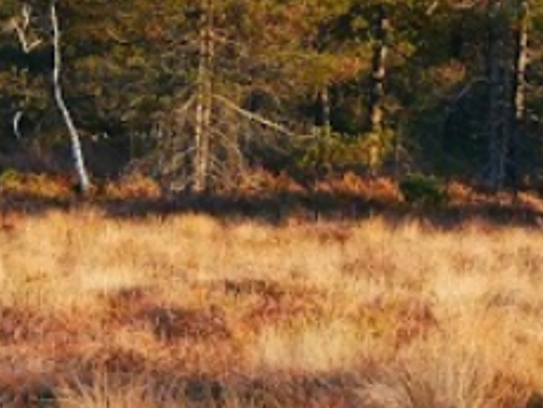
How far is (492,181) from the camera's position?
37.0 m

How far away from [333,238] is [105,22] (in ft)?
30.4

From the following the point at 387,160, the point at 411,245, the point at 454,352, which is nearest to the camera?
the point at 454,352

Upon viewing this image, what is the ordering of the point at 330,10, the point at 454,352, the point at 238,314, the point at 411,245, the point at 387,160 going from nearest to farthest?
1. the point at 454,352
2. the point at 238,314
3. the point at 411,245
4. the point at 330,10
5. the point at 387,160

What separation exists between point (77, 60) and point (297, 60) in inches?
150

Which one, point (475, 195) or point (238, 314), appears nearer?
point (238, 314)

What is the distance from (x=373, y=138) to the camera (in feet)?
117

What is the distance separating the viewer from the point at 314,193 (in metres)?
32.3

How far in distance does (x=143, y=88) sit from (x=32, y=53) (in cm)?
440

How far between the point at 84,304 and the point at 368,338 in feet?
11.5

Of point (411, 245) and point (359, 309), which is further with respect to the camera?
point (411, 245)

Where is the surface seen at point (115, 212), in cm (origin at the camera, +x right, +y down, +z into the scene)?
(-242, 13, 2968)

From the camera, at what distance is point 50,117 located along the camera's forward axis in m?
36.6

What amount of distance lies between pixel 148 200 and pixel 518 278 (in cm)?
1502

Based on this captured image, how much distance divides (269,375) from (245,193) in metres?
22.6

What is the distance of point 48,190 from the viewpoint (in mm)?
33350

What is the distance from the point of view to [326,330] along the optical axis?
11652 millimetres

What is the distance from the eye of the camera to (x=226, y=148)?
109 ft

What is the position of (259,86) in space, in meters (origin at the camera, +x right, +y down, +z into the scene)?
(-0.20, -1.99, 32.36)

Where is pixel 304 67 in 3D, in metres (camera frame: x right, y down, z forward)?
(0.56, -2.31, 32.27)

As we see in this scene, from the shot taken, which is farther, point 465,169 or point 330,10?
point 465,169

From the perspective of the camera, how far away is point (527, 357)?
1060 cm

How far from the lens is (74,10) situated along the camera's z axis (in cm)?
3369
